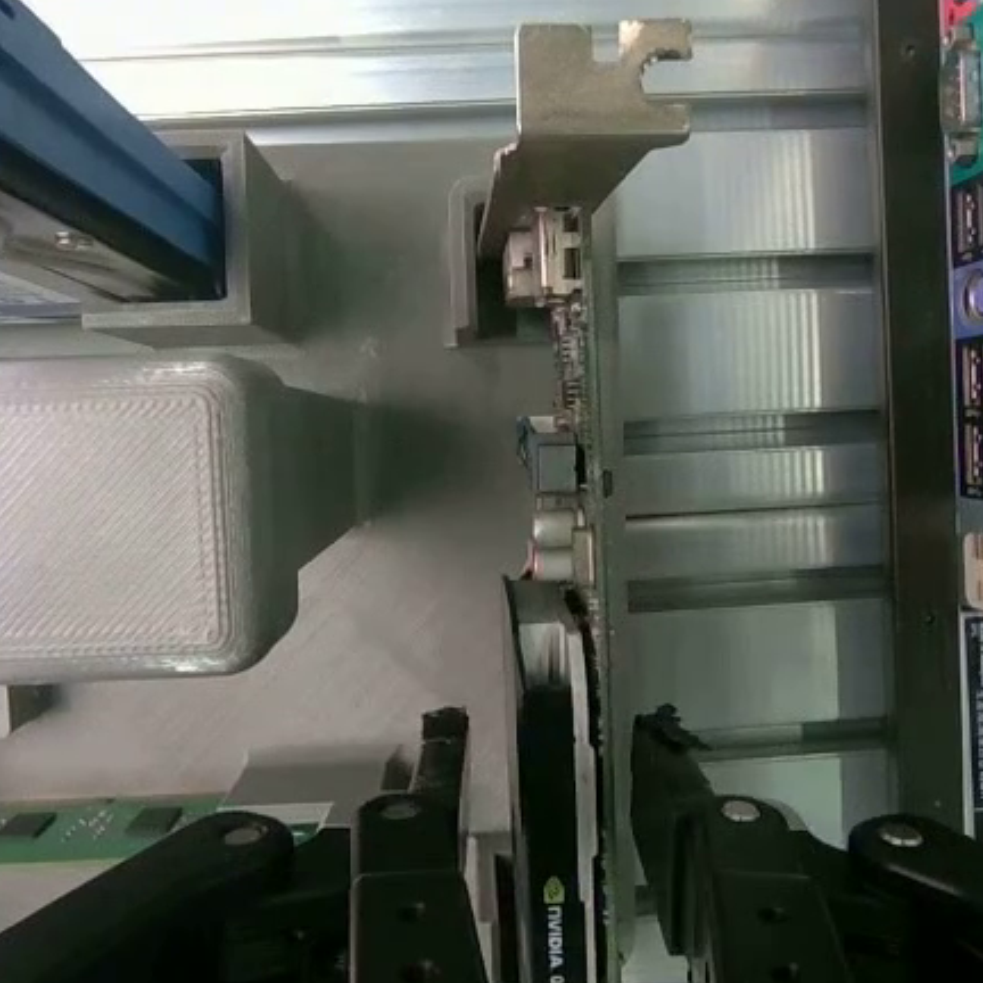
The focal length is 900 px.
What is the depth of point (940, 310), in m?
0.207
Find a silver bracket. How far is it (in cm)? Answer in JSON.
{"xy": [590, 124], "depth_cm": 9.6}
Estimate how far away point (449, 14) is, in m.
0.220
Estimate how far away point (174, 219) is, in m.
0.156
